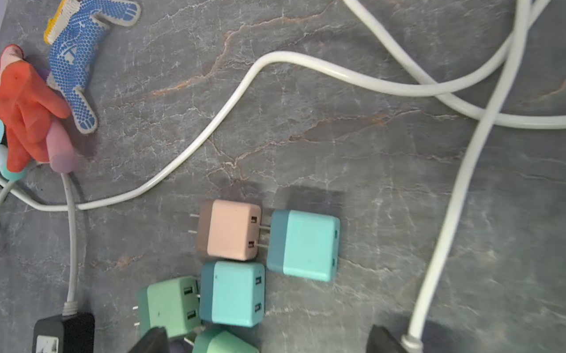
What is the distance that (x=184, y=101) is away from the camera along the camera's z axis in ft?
0.986

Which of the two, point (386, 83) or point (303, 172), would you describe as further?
point (303, 172)

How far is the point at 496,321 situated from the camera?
7.17 inches

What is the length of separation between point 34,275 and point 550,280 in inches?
19.28

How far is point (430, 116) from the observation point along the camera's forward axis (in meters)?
0.213

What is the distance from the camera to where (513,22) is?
0.203m

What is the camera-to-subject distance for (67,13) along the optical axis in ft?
1.279

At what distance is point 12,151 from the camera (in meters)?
0.338

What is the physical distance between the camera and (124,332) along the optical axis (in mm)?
282

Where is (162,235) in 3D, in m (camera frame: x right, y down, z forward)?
(-0.117, 0.054, 0.283)

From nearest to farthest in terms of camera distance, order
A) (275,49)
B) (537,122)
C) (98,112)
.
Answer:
(537,122), (275,49), (98,112)

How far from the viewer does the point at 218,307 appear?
22.0 centimetres

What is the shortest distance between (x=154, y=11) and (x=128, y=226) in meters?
0.234

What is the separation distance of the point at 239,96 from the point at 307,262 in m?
0.147

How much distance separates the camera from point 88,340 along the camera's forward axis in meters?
0.290

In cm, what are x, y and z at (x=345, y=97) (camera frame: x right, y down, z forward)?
(4.9, -5.8, 23.8)

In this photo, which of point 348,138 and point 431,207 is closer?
point 431,207

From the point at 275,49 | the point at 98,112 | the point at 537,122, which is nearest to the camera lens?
the point at 537,122

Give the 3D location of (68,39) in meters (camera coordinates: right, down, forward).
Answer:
(-0.279, -0.168, 0.370)

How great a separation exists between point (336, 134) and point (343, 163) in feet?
0.075

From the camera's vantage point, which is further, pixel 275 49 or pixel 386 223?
pixel 275 49

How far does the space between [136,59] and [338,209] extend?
0.940ft

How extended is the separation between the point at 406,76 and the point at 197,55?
20.3cm
